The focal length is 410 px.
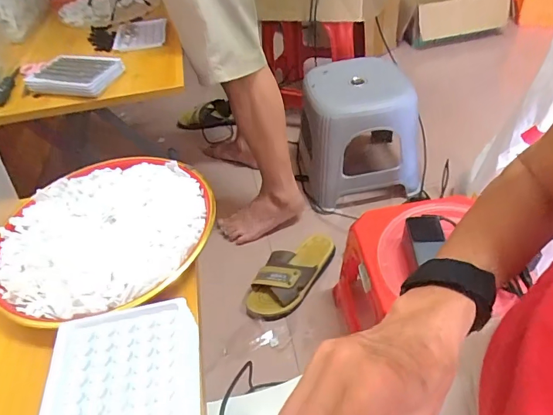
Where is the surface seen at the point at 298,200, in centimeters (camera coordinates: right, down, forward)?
(5.8, -1.9, 106.4)

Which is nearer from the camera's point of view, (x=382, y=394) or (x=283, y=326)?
(x=382, y=394)

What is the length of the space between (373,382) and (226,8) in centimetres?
68.2

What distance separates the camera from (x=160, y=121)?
58.45 inches

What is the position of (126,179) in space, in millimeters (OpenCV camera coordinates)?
(-163, -30, 452)

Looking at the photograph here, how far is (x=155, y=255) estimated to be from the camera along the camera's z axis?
393 millimetres

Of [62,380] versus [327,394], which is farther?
[62,380]

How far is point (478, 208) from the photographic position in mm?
330

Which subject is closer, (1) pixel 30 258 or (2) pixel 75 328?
(2) pixel 75 328

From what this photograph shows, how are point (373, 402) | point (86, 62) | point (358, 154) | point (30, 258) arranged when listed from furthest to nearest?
point (358, 154) > point (86, 62) > point (30, 258) > point (373, 402)

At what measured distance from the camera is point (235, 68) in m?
0.754

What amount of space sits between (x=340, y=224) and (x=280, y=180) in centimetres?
23.0

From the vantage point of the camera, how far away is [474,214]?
0.325 metres

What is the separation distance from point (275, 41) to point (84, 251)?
1214 mm

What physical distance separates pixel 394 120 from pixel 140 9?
637mm

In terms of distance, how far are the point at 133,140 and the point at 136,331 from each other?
0.961m

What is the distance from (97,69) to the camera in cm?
67.4

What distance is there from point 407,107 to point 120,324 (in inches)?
33.56

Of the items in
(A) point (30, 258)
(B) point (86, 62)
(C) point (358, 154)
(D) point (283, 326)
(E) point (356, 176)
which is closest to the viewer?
(A) point (30, 258)

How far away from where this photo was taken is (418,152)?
1059mm

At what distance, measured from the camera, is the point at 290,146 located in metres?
1.319

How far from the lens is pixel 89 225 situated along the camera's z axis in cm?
41.7

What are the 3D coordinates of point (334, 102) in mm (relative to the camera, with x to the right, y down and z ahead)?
(175, -317, 1228)
